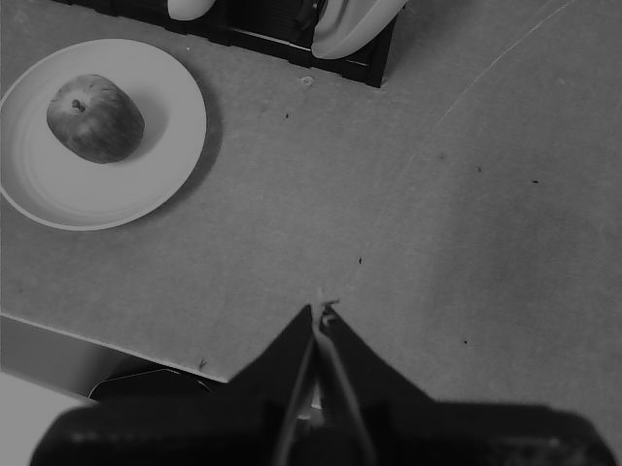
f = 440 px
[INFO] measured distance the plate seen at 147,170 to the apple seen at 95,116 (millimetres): 71
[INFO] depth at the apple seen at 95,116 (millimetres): 361
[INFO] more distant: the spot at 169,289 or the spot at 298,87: spot at 298,87
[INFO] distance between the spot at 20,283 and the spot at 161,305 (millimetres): 126
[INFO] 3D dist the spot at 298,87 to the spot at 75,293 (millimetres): 287
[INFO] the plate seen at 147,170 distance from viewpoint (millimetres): 420
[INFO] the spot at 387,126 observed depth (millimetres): 439
